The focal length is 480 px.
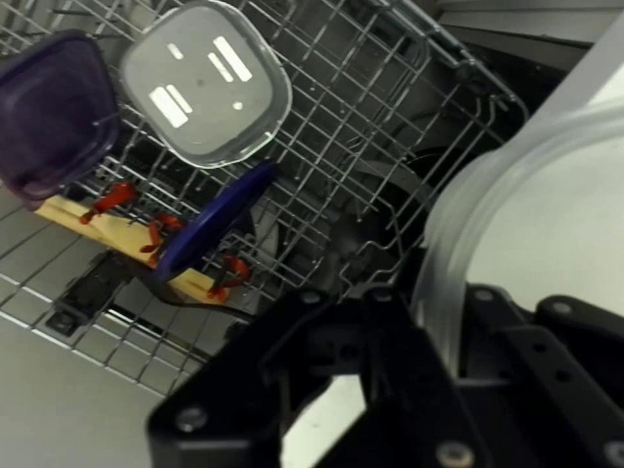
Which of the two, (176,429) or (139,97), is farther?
(139,97)

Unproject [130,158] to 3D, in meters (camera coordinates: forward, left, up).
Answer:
(0.638, 0.235, 0.098)

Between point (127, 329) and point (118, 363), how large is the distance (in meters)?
0.041

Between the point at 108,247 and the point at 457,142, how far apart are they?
0.491 meters

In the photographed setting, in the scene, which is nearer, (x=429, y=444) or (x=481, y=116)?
(x=429, y=444)

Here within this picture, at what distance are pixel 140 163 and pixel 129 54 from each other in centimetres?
18.3

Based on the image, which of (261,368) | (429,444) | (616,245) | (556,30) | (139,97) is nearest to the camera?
(429,444)

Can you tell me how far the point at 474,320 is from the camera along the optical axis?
0.122m

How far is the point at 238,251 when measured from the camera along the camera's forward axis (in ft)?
2.237

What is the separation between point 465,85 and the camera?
43.2 cm

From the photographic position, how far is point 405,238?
602 mm

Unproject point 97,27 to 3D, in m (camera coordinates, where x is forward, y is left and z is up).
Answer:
(0.570, 0.247, 0.240)

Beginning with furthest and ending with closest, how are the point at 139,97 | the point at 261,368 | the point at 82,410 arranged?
the point at 82,410 → the point at 139,97 → the point at 261,368

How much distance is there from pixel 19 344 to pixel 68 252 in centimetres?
12.8

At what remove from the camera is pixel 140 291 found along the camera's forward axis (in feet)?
2.191

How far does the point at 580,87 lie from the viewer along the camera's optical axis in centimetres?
22.4

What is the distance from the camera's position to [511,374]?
3.86 inches

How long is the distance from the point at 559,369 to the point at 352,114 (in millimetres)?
551

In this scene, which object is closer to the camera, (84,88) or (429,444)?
(429,444)

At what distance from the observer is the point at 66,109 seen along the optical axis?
1.725ft

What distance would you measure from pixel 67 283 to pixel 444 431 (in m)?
0.647

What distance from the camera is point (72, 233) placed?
0.679 m

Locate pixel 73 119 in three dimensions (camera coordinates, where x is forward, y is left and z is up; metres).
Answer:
(0.543, 0.262, 0.127)
